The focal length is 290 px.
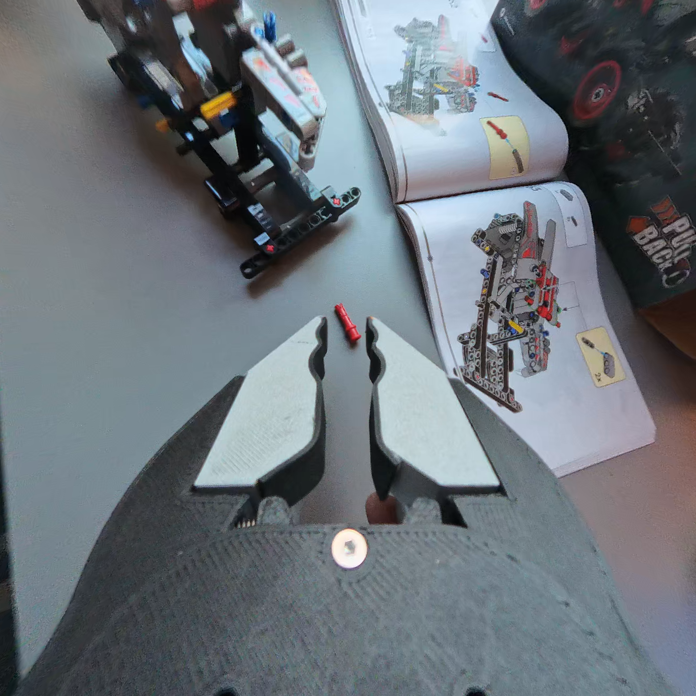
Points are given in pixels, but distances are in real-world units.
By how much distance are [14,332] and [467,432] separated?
0.715ft

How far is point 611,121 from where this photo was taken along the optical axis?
186mm

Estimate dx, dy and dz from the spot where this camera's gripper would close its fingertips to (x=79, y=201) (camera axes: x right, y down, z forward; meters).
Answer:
(-0.154, -0.071, 0.015)

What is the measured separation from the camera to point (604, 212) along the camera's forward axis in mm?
206

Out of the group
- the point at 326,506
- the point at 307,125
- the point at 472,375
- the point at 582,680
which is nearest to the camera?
the point at 582,680

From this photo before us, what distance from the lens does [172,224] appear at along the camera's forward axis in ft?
0.569

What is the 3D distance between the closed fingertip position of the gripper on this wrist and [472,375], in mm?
88

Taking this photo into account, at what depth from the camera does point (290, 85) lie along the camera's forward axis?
0.396 ft

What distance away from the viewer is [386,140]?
7.41 inches

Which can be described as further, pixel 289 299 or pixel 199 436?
pixel 289 299

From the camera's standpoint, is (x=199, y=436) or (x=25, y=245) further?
(x=25, y=245)

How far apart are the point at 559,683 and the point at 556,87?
1.021 ft

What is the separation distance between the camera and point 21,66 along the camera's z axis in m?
0.178

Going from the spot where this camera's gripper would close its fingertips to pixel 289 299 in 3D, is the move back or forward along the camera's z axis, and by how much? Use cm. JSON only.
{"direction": "forward", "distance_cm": 2.2}

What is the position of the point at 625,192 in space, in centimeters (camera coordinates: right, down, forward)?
(18.2, -10.2, 19.1)

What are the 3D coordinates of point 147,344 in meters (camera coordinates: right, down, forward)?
(-0.109, -0.002, 0.159)

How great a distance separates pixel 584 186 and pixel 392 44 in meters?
0.175

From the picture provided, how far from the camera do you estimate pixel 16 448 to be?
5.54 inches

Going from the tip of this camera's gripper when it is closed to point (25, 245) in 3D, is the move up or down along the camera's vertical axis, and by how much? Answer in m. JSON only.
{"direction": "up", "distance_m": 0.042}

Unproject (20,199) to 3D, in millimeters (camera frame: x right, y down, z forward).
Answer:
(-183, -83, 163)

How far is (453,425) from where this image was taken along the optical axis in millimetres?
79

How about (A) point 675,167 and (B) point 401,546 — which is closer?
(B) point 401,546

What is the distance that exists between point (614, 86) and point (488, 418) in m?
0.241

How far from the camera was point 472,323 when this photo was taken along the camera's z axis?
0.186 metres

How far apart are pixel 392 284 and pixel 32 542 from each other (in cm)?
22.3

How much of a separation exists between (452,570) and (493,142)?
238mm

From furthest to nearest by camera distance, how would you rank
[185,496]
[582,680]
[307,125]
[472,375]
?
[472,375] → [307,125] → [185,496] → [582,680]
